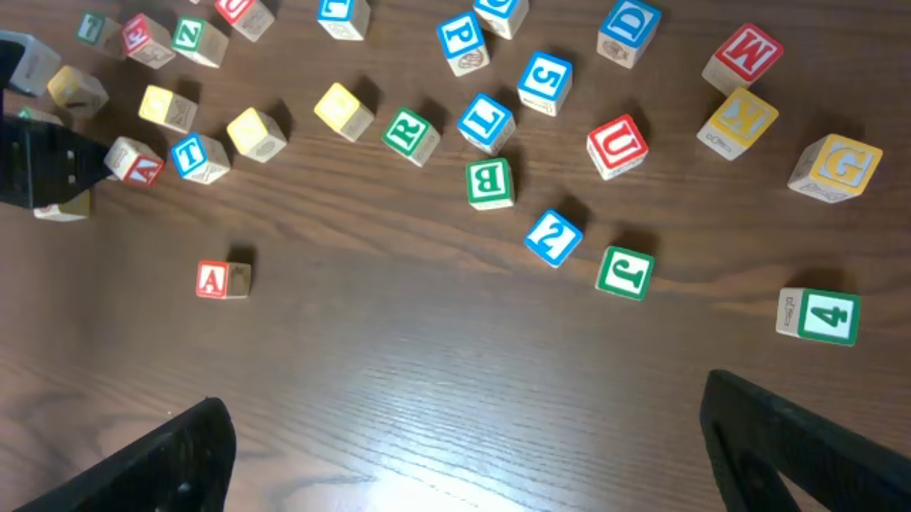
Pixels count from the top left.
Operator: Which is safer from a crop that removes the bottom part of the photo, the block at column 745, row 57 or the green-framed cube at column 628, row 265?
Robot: the block
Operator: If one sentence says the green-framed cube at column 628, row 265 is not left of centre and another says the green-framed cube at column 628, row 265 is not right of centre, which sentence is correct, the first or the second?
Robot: the first
